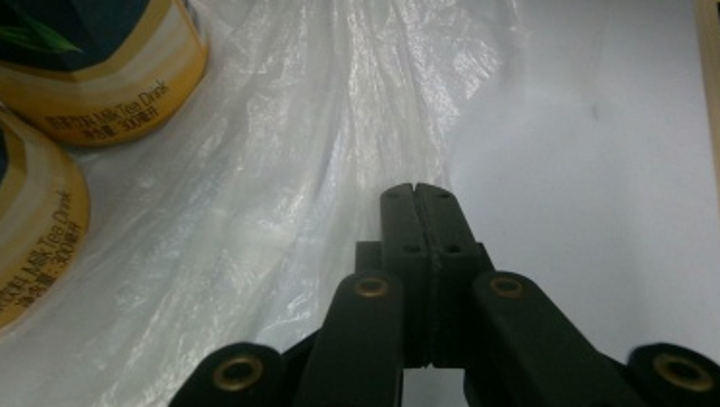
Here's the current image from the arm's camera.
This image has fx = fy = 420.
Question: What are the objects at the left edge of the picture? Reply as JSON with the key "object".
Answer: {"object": "milk tea drink cans"}

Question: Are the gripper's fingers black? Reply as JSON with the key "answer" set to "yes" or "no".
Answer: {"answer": "yes"}

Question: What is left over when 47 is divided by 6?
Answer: A remainder of 5

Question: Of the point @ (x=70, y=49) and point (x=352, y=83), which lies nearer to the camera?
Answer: point @ (x=70, y=49)

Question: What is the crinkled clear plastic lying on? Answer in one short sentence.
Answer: The clear plastic is lying on a white surface.

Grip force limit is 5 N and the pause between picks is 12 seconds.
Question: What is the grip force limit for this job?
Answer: 5 N

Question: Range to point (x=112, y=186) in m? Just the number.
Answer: 0.116

